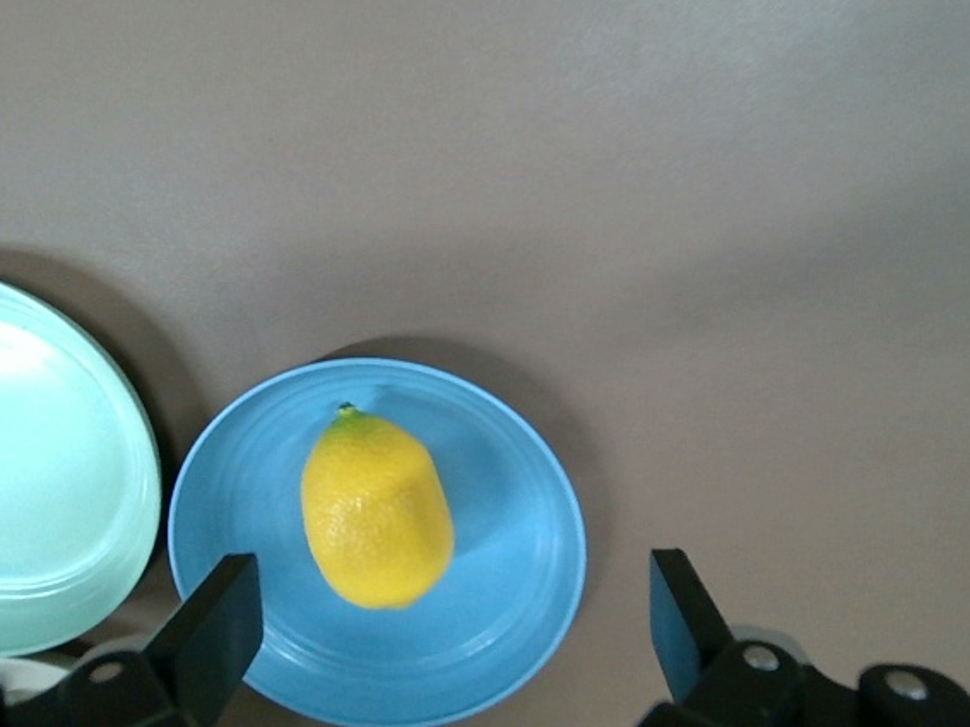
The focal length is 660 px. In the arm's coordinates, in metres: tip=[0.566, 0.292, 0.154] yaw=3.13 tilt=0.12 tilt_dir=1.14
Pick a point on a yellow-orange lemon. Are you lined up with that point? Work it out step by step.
Yellow-orange lemon: at (377, 505)
Where the gripper would land: (486, 390)
Offset right in the picture ≈ -0.044 m
Offset up in the picture ≈ -0.041 m
Picture right, in the arm's axes = (cos(yaw), sin(yaw)) = (cos(3.13), sin(3.13)) = (-1.000, 0.012)
Picture up, in the arm's axes = (-sin(yaw), cos(yaw)) = (-0.012, -1.000)
Move = offset right × picture right + offset up × picture up = -0.044 × (-1.000, 0.012) + (-0.041) × (-0.012, -1.000) = (0.044, 0.040) m
Goal = tip + move = (0.566, 0.292) + (0.044, 0.040) = (0.610, 0.332) m
Length of the move = √(0.044² + 0.040²) = 0.059 m
Lined up (within 0.02 m)? 0.059 ≥ 0.02, so no
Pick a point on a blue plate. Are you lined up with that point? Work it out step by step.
Blue plate: at (512, 505)
Where the gripper would land: (486, 390)
Offset right in the picture ≈ 0.011 m
Offset up in the picture ≈ -0.065 m
Picture right, in the arm's axes = (cos(yaw), sin(yaw)) = (cos(3.13), sin(3.13)) = (-1.000, 0.012)
Picture up, in the arm's axes = (-sin(yaw), cos(yaw)) = (-0.012, -1.000)
Move = offset right × picture right + offset up × picture up = 0.011 × (-1.000, 0.012) + (-0.065) × (-0.012, -1.000) = (-0.010, 0.065) m
Goal = tip + move = (0.566, 0.292) + (-0.010, 0.065) = (0.556, 0.357) m
Length of the move = √((-0.010)² + 0.065²) = 0.066 m
Lined up (within 0.02 m)? 0.066 ≥ 0.02, so no
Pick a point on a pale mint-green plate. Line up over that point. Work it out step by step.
Pale mint-green plate: at (17, 472)
Where the gripper would land: (486, 390)
Offset right in the picture ≈ -0.232 m
Offset up in the picture ≈ -0.049 m
Picture right, in the arm's axes = (cos(yaw), sin(yaw)) = (cos(3.13), sin(3.13)) = (-1.000, 0.012)
Picture up, in the arm's axes = (-sin(yaw), cos(yaw)) = (-0.012, -1.000)
Move = offset right × picture right + offset up × picture up = -0.232 × (-1.000, 0.012) + (-0.049) × (-0.012, -1.000) = (0.233, 0.046) m
Goal = tip + move = (0.566, 0.292) + (0.233, 0.046) = (0.799, 0.338) m
Length of the move = √(0.233² + 0.046²) = 0.237 m
Already lined up (within 0.02 m)? 0.237 ≥ 0.02, so no
